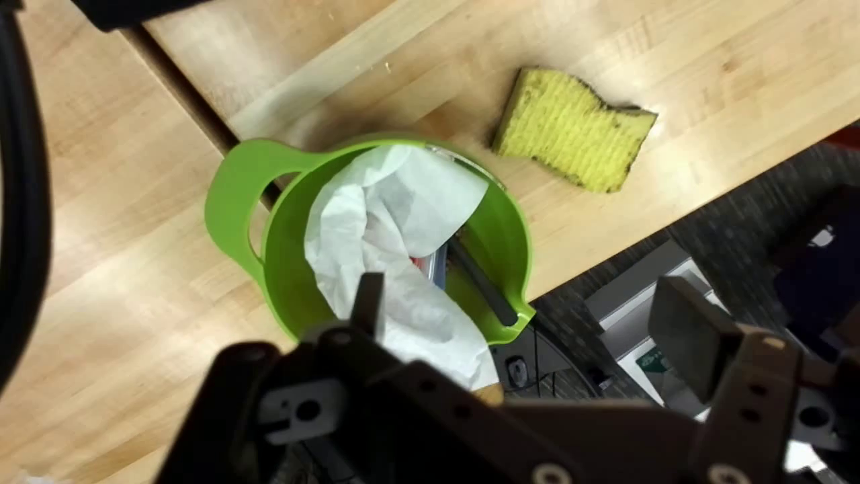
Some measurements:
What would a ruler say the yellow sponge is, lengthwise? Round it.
Around 11 centimetres.
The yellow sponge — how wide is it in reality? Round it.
Around 7 centimetres.
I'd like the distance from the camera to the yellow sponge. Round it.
Around 37 centimetres.
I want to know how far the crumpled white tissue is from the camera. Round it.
Around 35 centimetres.
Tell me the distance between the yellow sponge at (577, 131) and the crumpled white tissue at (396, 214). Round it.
Around 15 centimetres.
